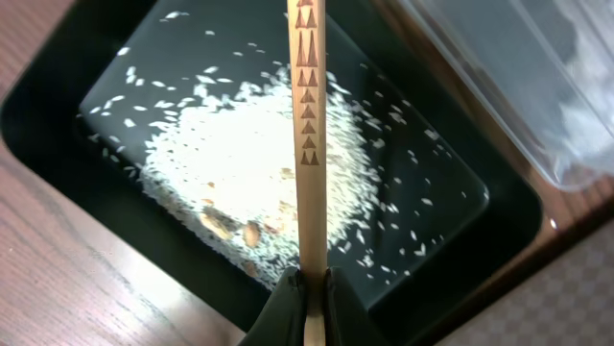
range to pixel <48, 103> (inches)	7.1
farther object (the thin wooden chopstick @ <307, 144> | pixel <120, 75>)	pixel <120, 75>
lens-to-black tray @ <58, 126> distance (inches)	7.6
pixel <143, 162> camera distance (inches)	8.2
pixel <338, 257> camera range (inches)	9.0
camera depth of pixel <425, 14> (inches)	7.3
